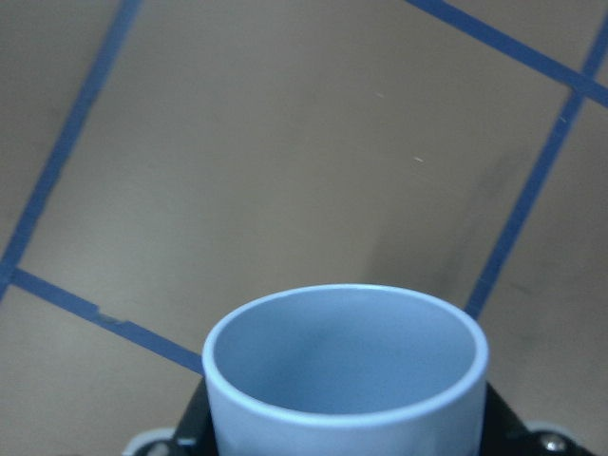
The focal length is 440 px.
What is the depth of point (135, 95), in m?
0.24
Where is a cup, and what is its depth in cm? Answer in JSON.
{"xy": [347, 370], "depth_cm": 15.4}
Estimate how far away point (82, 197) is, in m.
0.24
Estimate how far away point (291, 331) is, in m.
0.15
